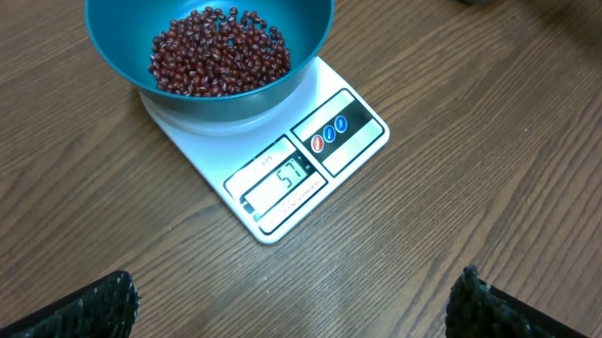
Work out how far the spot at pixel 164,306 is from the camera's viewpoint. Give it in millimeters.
247mm.

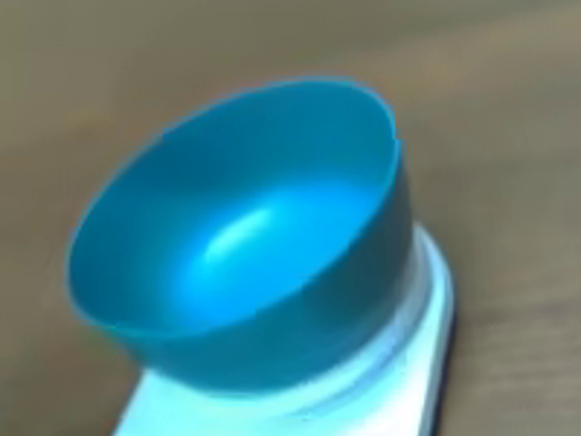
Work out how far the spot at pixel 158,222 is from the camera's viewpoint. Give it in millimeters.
495mm.

